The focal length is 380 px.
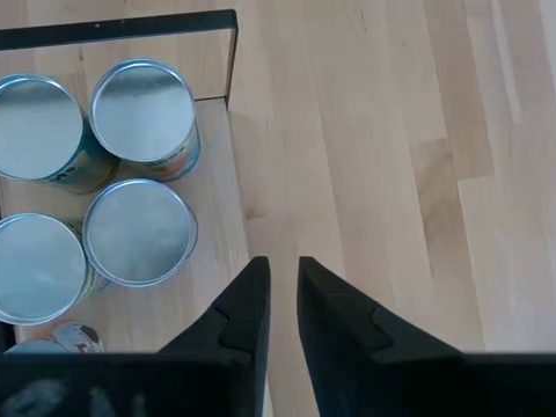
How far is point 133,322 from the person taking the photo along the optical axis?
0.323m

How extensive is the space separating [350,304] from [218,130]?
0.287 m

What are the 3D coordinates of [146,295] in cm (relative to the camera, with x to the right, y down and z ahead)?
(-11.7, 7.7, 32.6)

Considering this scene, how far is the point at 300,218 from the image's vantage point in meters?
0.395

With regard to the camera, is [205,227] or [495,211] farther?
[495,211]

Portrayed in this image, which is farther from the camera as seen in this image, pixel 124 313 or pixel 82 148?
pixel 124 313

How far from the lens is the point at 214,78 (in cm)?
38.8

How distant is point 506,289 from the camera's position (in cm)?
42.9

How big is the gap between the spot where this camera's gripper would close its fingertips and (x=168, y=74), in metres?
0.184

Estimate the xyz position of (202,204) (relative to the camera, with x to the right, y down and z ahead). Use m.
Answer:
(-0.069, -0.004, 0.336)

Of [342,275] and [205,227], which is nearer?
[205,227]

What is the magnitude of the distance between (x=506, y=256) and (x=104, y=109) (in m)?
0.430

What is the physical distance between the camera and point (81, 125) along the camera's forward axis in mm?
228

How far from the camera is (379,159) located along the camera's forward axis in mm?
412

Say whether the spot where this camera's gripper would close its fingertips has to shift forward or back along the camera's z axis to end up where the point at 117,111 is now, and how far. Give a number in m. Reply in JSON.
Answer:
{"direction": "forward", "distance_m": 0.127}

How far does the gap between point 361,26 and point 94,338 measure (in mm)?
410

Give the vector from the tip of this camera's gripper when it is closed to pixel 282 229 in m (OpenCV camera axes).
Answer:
(0.000, 0.004, 0.282)

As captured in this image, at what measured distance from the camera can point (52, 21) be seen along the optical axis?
364 millimetres

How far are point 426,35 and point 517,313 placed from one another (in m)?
0.324

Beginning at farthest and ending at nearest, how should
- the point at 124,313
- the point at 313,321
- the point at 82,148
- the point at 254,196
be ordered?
the point at 254,196 → the point at 124,313 → the point at 82,148 → the point at 313,321

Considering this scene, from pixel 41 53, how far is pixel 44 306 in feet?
0.900

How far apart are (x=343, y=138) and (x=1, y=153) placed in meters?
0.307

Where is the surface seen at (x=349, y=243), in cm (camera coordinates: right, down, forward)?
(7.4, 3.7, 40.2)

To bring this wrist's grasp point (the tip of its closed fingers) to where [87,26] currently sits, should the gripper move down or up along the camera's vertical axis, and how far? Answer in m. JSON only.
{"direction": "up", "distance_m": 0.117}

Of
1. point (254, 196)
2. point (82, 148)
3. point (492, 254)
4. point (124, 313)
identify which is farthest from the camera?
point (492, 254)

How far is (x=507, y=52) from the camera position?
44.3 centimetres

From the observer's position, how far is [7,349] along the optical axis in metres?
0.343
